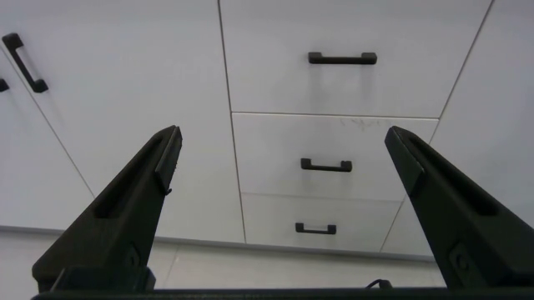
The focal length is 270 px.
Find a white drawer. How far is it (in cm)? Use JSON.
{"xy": [360, 217], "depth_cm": 65.7}
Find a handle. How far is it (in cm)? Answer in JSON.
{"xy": [13, 37], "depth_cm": 43.5}
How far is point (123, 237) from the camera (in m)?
0.077
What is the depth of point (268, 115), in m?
0.497
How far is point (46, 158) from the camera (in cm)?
61.3
